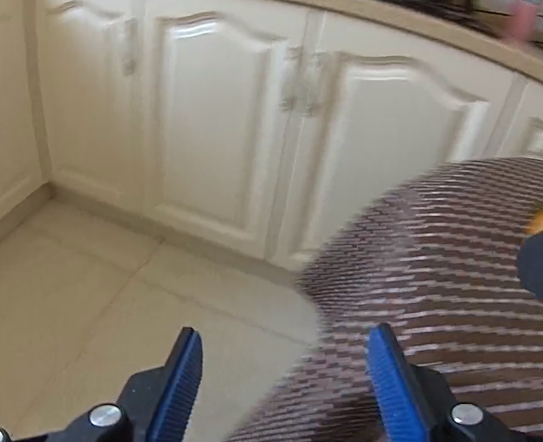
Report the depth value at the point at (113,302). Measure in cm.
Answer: about 105.5 cm
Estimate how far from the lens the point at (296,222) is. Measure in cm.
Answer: about 101.9 cm
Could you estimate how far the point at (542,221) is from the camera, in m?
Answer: about 0.265 m
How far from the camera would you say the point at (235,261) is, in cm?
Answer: about 120.7 cm
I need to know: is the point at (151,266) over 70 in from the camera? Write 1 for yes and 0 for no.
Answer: 0
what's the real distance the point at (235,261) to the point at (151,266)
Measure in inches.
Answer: about 10.0 in
